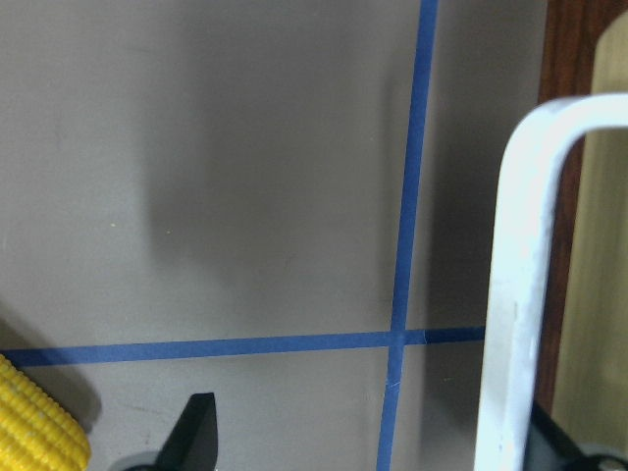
To line the gripper up with the silver handle located at (519, 294) in its own frame, it must move 0.044 m up.
The horizontal offset in the image from the tool tip to the silver handle located at (519, 294) is 0.046 m right.
